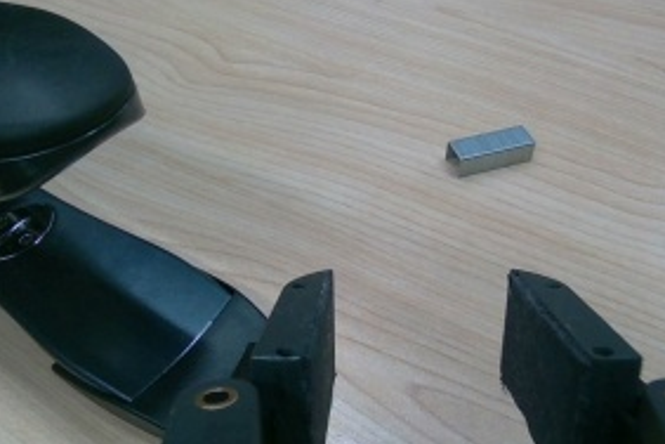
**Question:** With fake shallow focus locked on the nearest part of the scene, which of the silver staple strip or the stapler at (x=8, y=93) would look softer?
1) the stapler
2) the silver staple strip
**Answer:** 2

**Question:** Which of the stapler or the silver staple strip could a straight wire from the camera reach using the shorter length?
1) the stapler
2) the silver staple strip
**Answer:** 1

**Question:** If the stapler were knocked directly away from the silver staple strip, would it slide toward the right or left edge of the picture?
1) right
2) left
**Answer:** 2

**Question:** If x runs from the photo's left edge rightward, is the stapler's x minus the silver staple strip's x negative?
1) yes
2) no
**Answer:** 1

